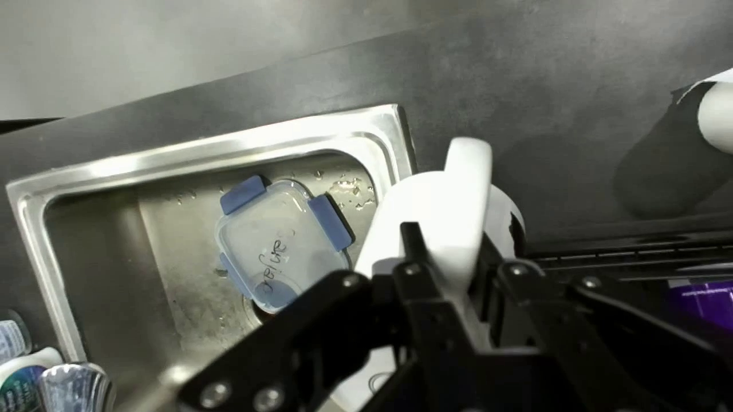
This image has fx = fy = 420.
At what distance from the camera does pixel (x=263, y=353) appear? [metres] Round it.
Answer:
Somewhere near 0.09 metres.
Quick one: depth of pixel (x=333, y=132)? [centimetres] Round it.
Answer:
Around 41 centimetres.
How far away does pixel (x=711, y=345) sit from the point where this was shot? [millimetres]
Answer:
Looks like 94 millimetres.
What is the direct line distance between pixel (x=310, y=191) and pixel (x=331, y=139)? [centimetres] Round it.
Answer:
I get 18 centimetres.
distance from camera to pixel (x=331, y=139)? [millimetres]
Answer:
Maybe 415 millimetres.
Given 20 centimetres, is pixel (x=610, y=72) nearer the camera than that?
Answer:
no
